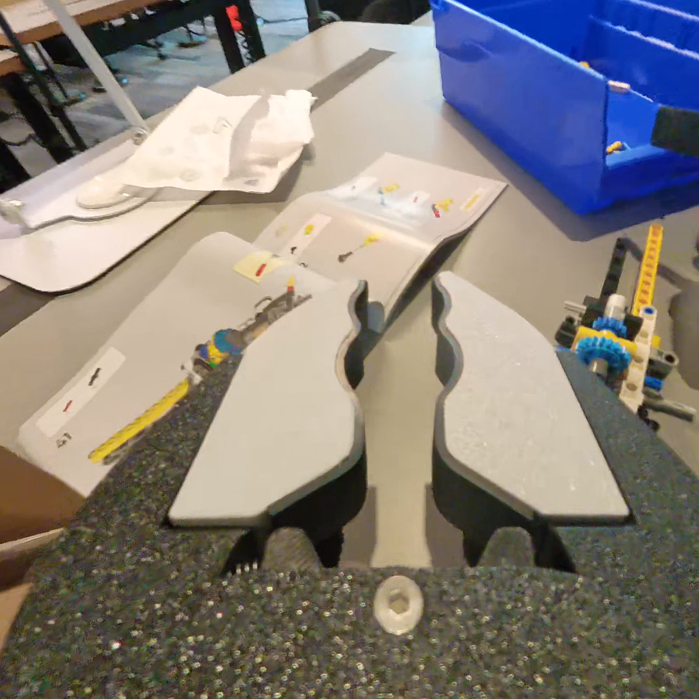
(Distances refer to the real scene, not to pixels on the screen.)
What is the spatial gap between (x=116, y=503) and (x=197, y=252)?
23.4 cm

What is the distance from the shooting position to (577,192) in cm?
28.8

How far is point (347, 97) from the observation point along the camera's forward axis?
0.504 meters

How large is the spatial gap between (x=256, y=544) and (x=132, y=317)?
0.792 ft

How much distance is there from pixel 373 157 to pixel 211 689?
421 millimetres

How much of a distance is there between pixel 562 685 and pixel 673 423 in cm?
20.8

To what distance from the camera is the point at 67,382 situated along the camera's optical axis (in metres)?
0.283

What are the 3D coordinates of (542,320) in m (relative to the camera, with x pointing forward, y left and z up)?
(0.251, -0.120, 0.019)

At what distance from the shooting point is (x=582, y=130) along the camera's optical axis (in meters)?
0.255

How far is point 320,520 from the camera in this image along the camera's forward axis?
75 millimetres

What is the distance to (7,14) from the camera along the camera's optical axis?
1.430m

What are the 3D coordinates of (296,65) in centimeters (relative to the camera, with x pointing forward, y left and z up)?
(59.6, 7.3, 40.9)

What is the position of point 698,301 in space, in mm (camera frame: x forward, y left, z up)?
(238, -215, 30)

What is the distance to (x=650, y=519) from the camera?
2.35 inches

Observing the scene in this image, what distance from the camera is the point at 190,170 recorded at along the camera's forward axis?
401 millimetres

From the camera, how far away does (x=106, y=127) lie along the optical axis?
106.61 inches

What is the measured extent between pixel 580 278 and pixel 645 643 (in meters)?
0.264
